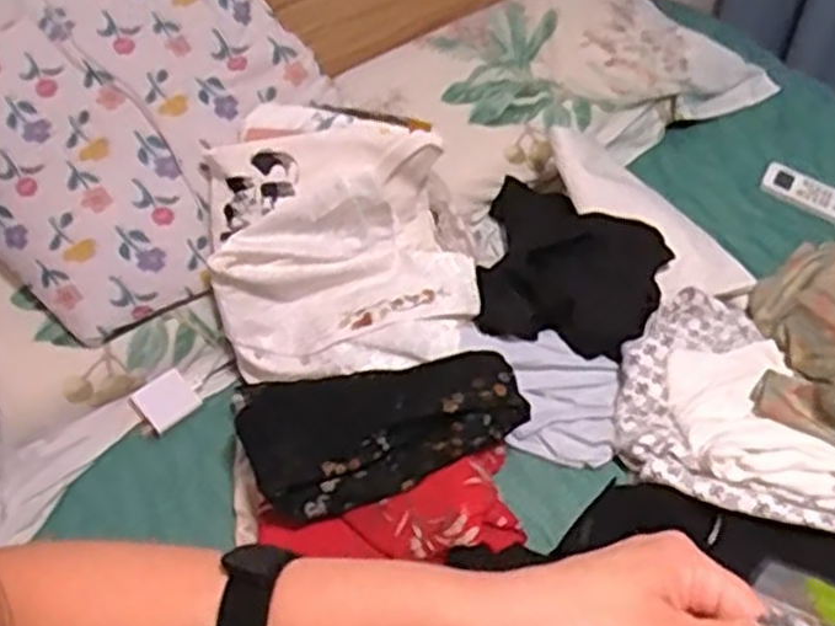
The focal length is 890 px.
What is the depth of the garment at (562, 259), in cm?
116.7
